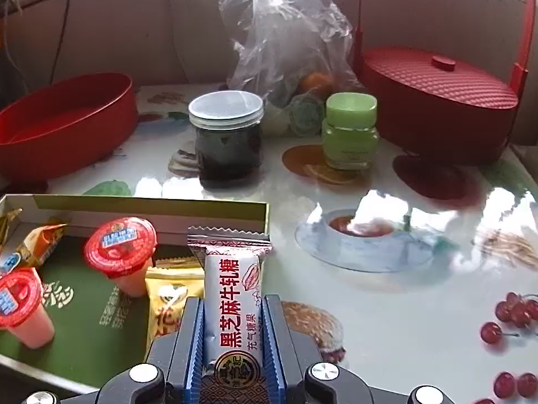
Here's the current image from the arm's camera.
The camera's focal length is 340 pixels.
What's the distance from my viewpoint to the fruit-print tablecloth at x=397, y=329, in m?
~0.187 metres
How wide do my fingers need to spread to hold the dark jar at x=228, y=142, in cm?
~6.3 centimetres
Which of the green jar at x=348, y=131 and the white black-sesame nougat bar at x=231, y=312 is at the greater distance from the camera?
The green jar
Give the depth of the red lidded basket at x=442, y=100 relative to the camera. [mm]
~280 millimetres
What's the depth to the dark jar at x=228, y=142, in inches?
~11.9 inches
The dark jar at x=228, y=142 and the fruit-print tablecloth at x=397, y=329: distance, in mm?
~208 millimetres
